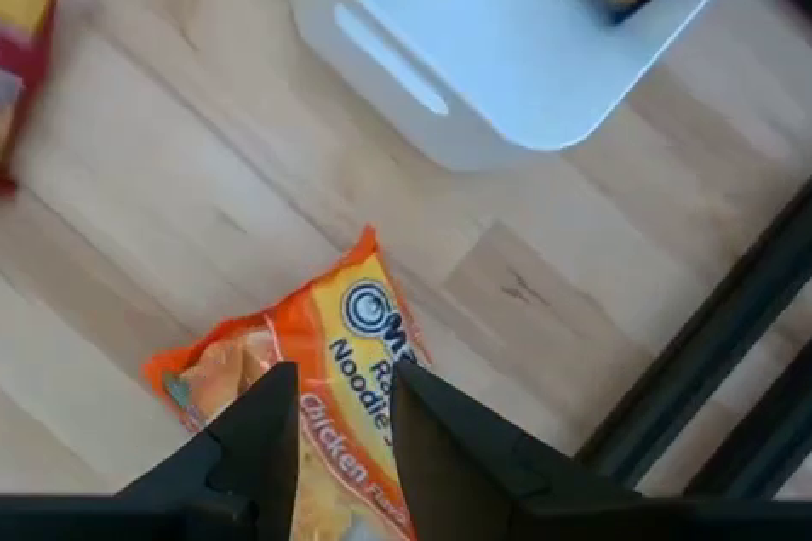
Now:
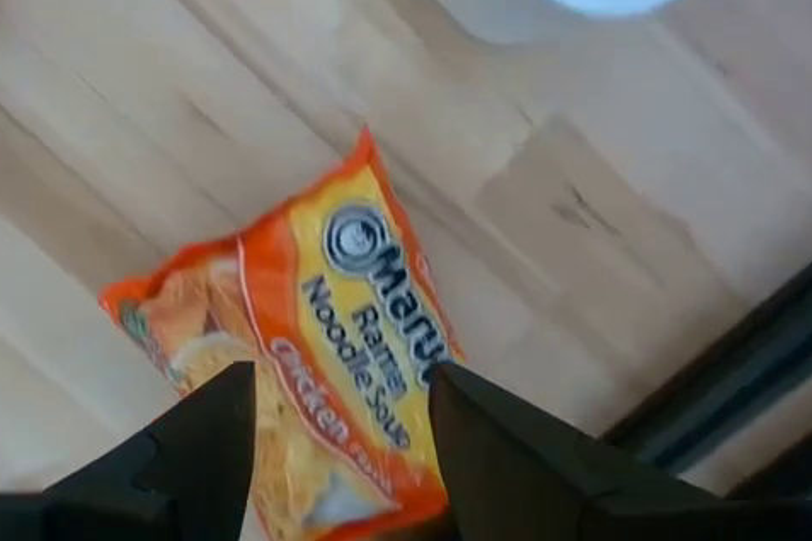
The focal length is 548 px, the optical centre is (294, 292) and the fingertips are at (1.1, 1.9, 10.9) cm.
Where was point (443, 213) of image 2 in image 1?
[421, 294]
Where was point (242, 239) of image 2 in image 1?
[270, 315]
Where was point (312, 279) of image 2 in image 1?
[336, 341]
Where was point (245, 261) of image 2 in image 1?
[276, 330]
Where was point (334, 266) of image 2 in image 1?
[353, 329]
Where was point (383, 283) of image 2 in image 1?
[392, 342]
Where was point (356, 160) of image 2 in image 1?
[362, 250]
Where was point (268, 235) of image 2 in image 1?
[294, 310]
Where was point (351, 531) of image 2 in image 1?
out of view
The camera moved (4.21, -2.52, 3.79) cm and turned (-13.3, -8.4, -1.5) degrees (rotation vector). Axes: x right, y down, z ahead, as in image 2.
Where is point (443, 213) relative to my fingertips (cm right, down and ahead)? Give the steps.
Match in image 1: (421, 294)
Lens distortion: small
Without the rotation = (421, 294) rotated by (13.3, 8.4, 1.5) degrees = (516, 166)
Disparity in x = 516 - 443 = 73 px
Pixels from centre = 516 - 294 = 222 px
Depth = (focal length * move right - pixels from centre * move ahead) / disparity = (548 * 4.21 - 222 * 3.79) / 73 = (2307.08 - 841.38) / 73 = 1465.7 / 73 = 20.1 cm
Right of the camera = (x - centre x) * depth / focal length = (443 - 294) * 20.1 / 548 = 5.5 cm
Down from the camera = (y - centre y) * depth / focal length = (213 - 292) * 20.1 / 548 = -2.9 cm
Offset = (right, down, depth) - fingertips = (5.5, -2.9, 20.1) - (1.1, 1.9, 10.9) = (4.4, -4.8, 9.2) cm
Between the fingers? no
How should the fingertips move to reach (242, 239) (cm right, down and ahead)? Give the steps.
Match in image 1: (270, 315)
Lens distortion: small
Without the rotation = (270, 315) rotated by (13.3, 8.4, 1.5) degrees = (352, 187)
Disparity in x = 352 - 242 = 110 px
Pixels from centre = 352 - 294 = 58 px
Depth = (focal length * move right - pixels from centre * move ahead) / disparity = (548 * 4.21 - 58 * 3.79) / 110 = (2307.08 - 219.82) / 110 = 2087.26 / 110 = 19.0 cm
Right of the camera = (x - centre x) * depth / focal length = (242 - 294) * 19.0 / 548 = -1.8 cm
Down from the camera = (y - centre y) * depth / focal length = (239 - 292) * 19.0 / 548 = -1.8 cm
Offset = (right, down, depth) - fingertips = (-1.8, -1.8, 19.0) - (1.1, 1.9, 10.9) = (-2.9, -3.7, 8.1) cm
Between the fingers? no
